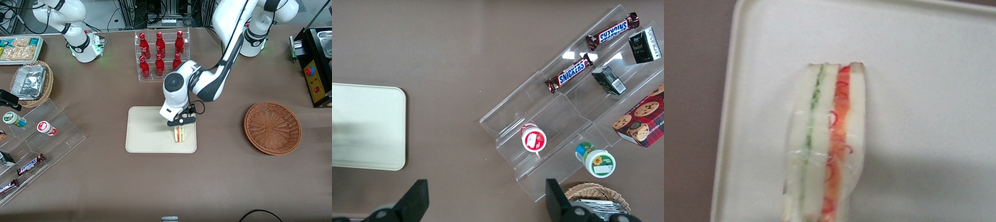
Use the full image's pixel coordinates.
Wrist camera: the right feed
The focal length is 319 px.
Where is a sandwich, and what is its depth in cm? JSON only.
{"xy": [825, 154], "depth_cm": 20.8}
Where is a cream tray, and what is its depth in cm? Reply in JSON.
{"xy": [968, 109], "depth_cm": 26.0}
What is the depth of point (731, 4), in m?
0.267
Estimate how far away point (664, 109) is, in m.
0.289
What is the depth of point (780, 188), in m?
0.286
